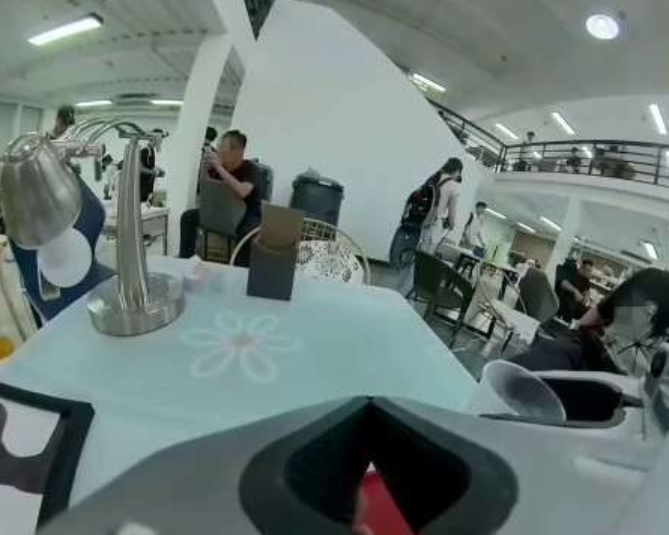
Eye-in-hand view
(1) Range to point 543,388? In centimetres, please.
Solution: 11.8
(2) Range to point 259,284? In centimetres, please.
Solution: 39.7
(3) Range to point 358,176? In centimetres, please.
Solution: 300.3
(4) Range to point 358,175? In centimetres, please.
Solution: 299.6
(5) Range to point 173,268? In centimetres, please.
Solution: 42.9
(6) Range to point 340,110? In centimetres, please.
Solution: 271.8
